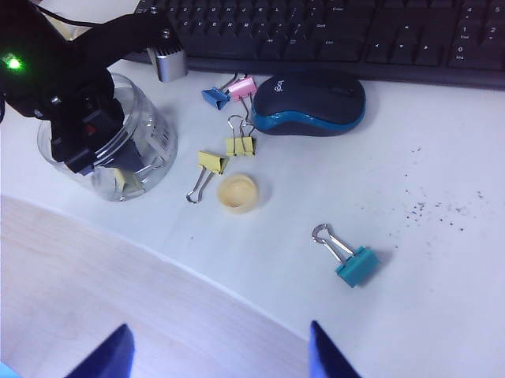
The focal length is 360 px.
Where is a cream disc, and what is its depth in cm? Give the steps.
Pixel: (237, 191)
Edges: (221, 202), (256, 184)
Size in pixels = √((256 − 221)² + (202 − 184)²) = 39 px
Actual size ≈ 3.3 cm
Distance = focal length × actual size ÷ size in pixels = 360 × 3.3 ÷ 39 = 30.5 cm
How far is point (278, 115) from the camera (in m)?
0.295
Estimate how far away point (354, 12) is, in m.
0.326
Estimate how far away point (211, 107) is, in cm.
36.4
